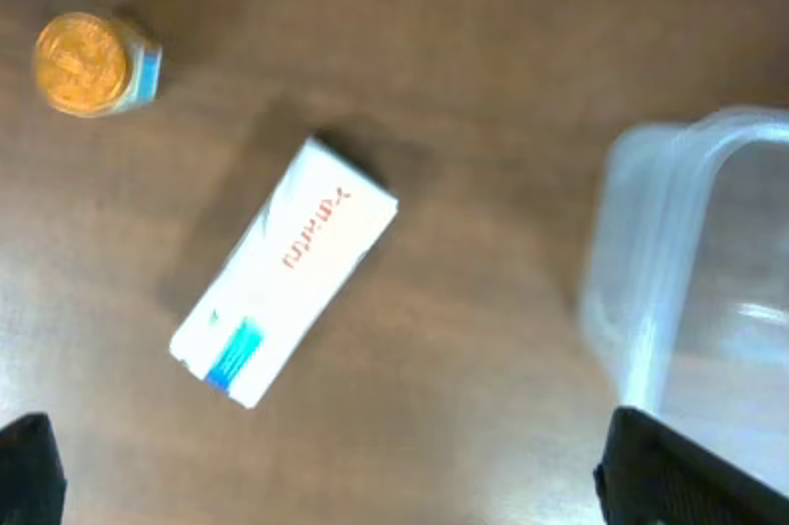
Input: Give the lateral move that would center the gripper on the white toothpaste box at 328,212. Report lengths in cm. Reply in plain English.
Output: In the left-right direction, the white toothpaste box at 328,212 is displaced from the claw by 0.4 cm to the left.
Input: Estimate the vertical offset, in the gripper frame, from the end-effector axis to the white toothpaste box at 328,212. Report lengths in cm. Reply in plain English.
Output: The up/down offset of the white toothpaste box at 328,212 from the tool axis, in the tool frame, is 5.4 cm down.
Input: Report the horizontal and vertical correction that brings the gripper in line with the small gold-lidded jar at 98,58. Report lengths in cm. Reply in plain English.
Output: To face the small gold-lidded jar at 98,58 head-on, the hand should translate 9.7 cm to the left and 1.5 cm up.
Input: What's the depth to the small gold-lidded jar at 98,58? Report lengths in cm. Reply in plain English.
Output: The distance from the camera to the small gold-lidded jar at 98,58 is 26.2 cm.
